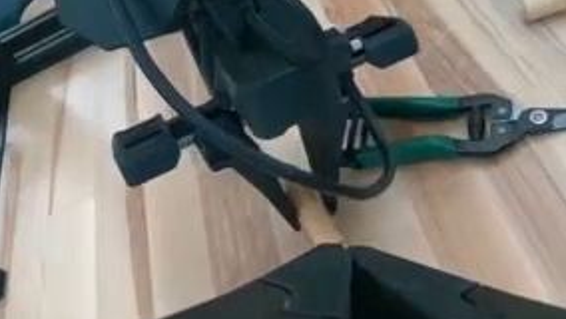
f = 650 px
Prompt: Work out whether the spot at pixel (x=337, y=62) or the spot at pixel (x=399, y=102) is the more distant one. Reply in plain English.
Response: The spot at pixel (x=399, y=102) sits farther back.

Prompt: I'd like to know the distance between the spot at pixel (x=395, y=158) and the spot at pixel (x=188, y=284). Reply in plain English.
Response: Estimated: 15.5 cm.

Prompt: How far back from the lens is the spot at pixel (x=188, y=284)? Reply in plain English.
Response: Roughly 41.9 cm from the viewpoint.

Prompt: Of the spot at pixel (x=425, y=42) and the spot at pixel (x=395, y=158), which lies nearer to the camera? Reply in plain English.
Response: Pretty sure it's the spot at pixel (x=395, y=158).

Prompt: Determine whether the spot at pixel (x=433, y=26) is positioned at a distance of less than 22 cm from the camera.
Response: Nope.

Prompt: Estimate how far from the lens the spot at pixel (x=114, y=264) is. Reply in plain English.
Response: 45.5 cm, roughly.

